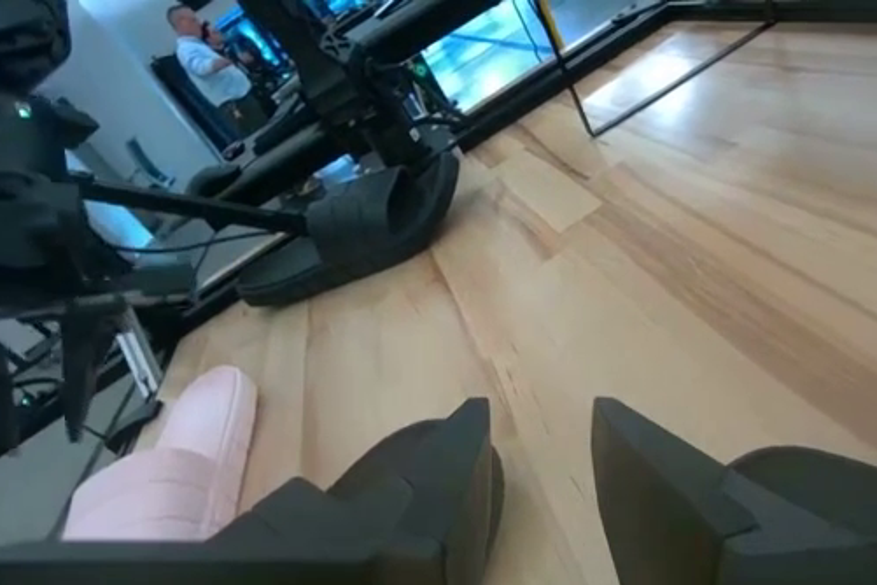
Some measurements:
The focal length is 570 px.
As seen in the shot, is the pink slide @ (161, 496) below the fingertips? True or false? true
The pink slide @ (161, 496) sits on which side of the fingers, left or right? left
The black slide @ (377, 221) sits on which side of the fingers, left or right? left
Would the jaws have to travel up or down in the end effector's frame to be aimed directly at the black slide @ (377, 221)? down
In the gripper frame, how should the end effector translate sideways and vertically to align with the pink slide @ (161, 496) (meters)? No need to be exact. left by 0.22 m / down by 0.17 m
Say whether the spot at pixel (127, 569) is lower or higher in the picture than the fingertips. lower
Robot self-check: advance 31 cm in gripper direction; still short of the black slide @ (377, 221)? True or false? true
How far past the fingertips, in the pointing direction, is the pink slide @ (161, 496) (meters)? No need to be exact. 0.19 m
